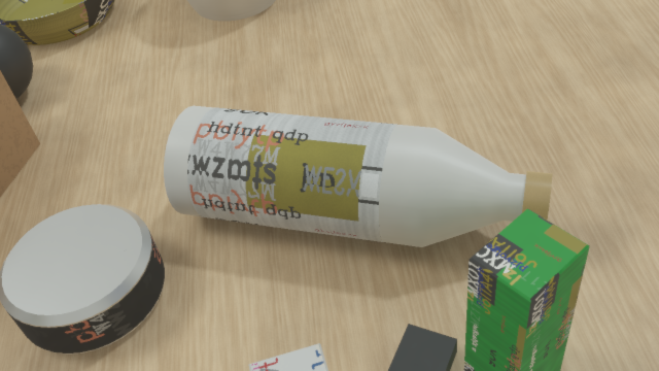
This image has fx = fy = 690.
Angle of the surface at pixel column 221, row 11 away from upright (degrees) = 19
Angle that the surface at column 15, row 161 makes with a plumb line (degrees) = 0
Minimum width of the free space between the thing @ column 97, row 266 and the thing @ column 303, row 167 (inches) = 0.7
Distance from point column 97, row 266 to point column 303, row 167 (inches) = 4.8
